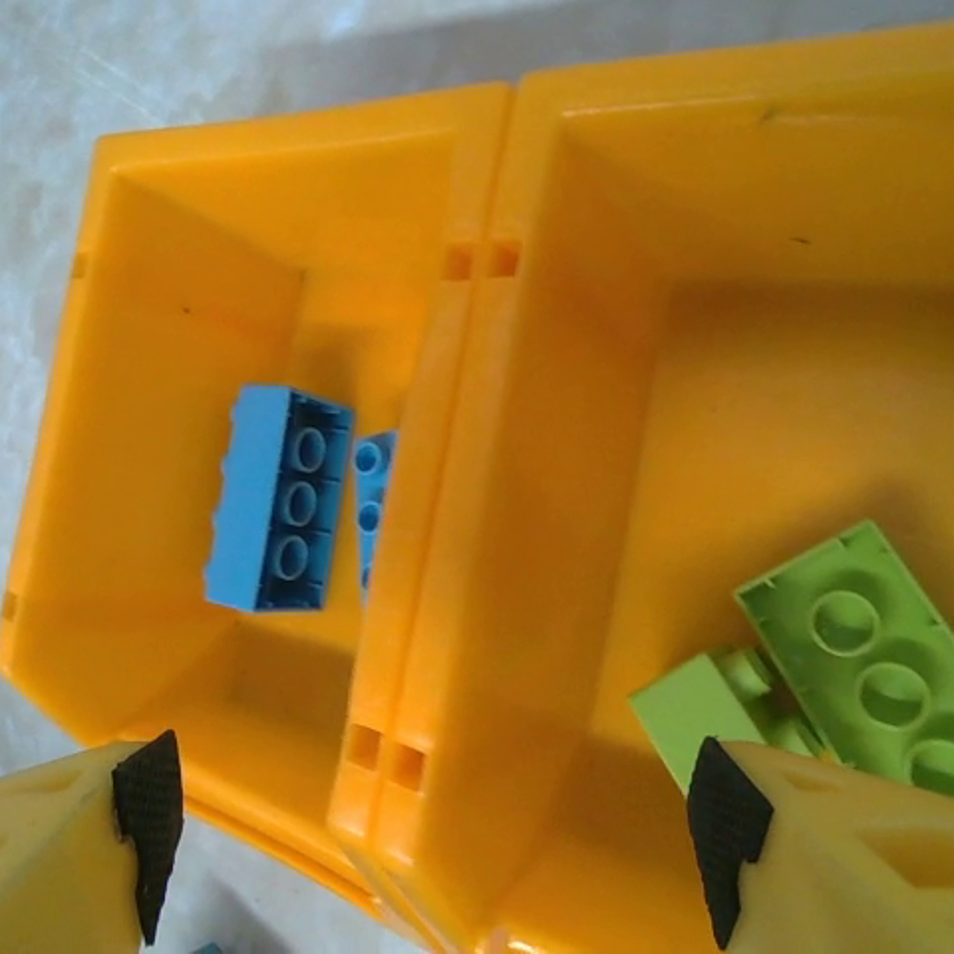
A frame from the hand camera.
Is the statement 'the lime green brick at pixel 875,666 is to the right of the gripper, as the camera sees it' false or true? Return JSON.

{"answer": "true"}

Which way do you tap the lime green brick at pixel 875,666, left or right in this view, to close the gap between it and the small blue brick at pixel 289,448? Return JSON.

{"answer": "left"}

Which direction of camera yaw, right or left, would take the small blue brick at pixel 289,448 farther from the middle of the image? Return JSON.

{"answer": "right"}

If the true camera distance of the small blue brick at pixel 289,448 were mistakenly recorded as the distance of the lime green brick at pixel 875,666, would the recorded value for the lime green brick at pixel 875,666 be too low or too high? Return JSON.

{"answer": "too high"}

